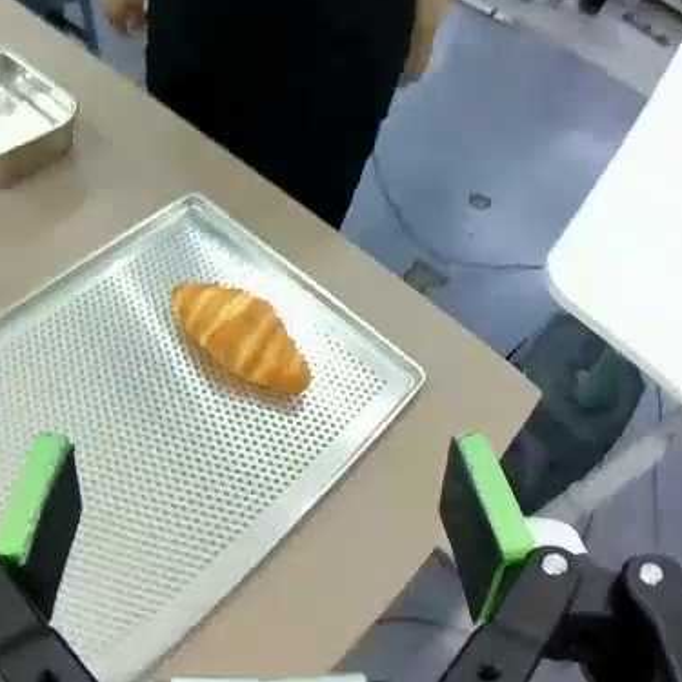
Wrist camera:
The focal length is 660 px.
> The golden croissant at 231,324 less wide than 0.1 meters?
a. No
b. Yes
b
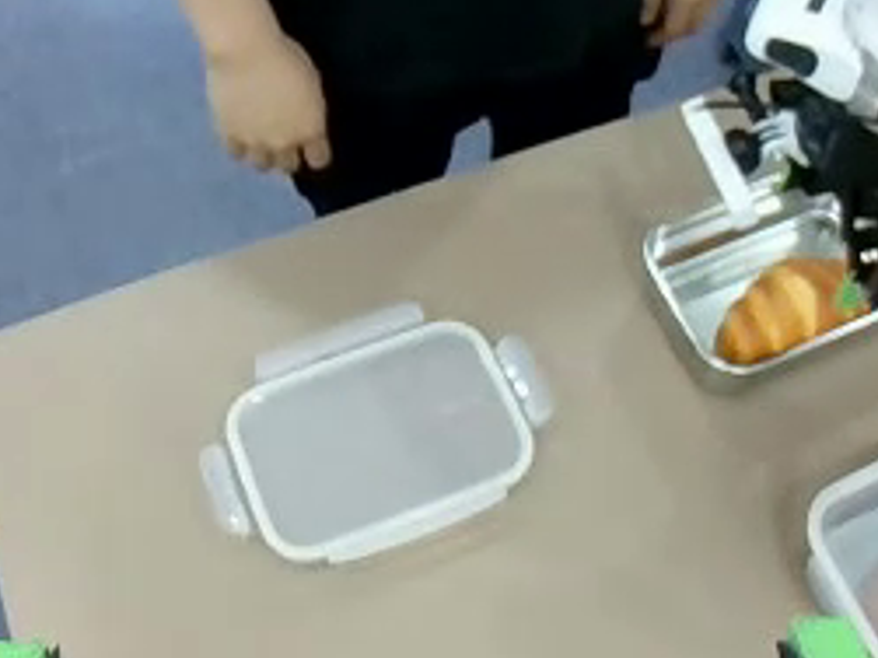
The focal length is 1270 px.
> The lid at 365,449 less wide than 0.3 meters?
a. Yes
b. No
a
